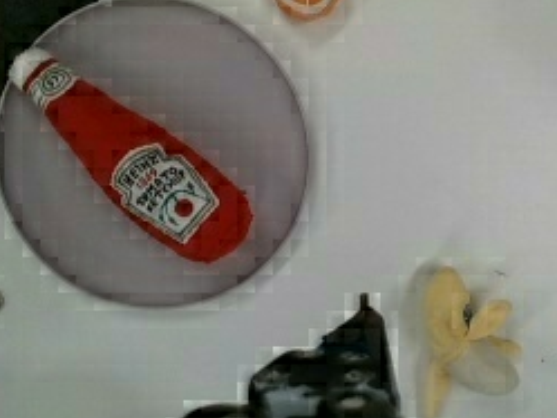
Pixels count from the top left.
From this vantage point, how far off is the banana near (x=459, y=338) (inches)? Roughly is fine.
about 21 inches

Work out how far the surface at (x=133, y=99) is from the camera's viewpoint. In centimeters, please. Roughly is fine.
about 57 centimeters

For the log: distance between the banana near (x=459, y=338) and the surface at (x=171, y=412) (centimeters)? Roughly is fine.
about 24 centimeters

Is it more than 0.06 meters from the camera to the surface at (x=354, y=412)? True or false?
true

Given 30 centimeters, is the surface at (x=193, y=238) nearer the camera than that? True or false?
false

